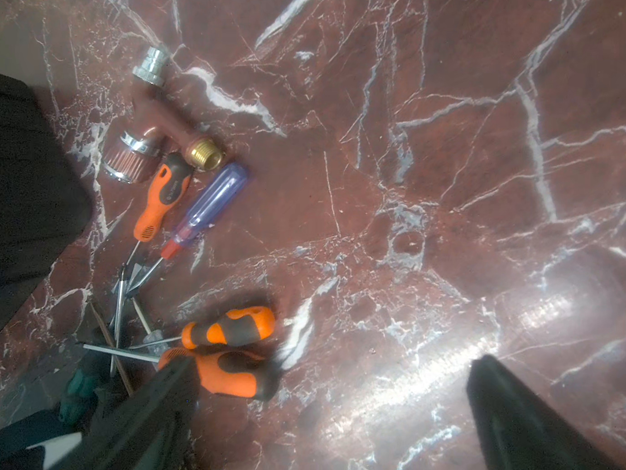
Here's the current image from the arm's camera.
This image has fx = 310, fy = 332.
[request] If the gripper swept sideways toward the orange handle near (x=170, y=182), which of its sides, left or right, would the gripper reach last, as seen from the camera?
1) left
2) right
[reply] 1
[request] If the camera pans right, does the orange handle leave the frame later or earlier than whatever is at the centre right now?
1) earlier
2) later
[reply] 1
